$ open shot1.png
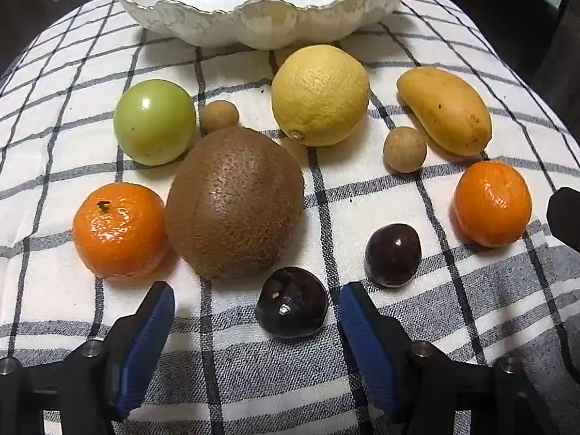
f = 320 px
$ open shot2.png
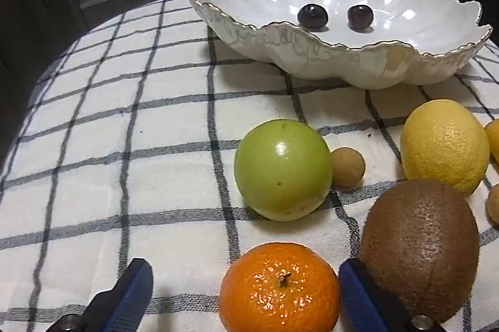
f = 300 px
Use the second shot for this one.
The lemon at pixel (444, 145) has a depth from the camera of 0.124 meters.
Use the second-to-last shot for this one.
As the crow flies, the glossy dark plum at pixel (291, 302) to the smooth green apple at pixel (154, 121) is 0.110 meters.
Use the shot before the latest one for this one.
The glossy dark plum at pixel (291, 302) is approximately 0.028 meters in width.
